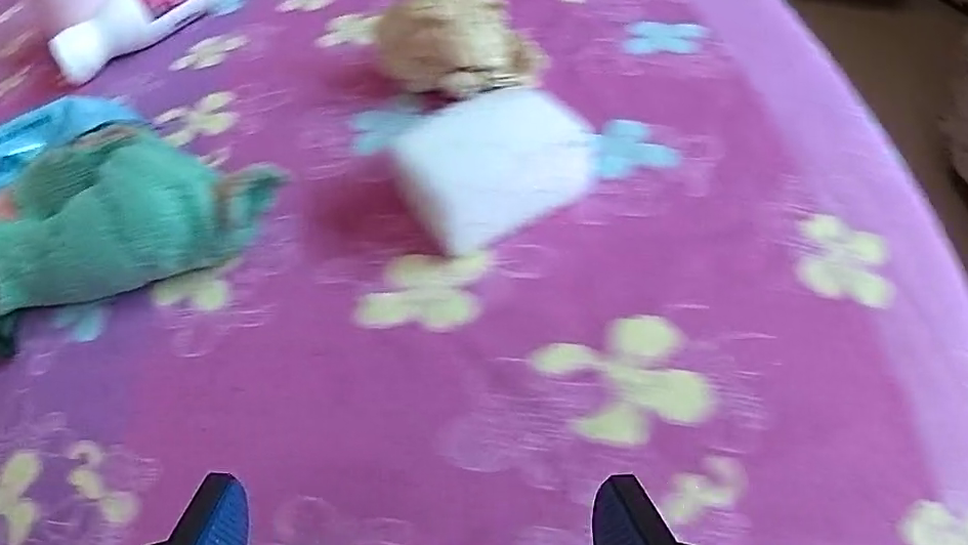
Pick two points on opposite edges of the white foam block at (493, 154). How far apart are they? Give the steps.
Physical size ≈ 4.8 cm
Edge pixels: (466, 100), (529, 224)
Size in pixels = √((529 - 466)² + (224 - 100)²) = 139 px
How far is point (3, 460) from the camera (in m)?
0.198
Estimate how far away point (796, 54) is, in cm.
24.8
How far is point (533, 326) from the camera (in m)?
0.190
